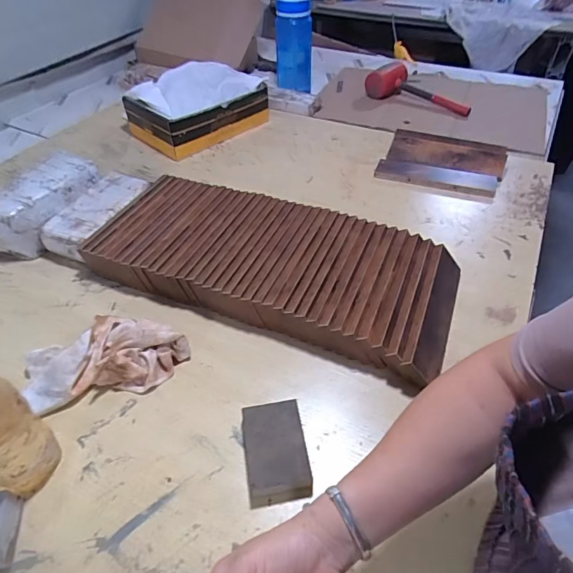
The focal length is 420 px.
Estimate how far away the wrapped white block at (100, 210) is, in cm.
79.1
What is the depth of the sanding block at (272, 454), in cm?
48.4
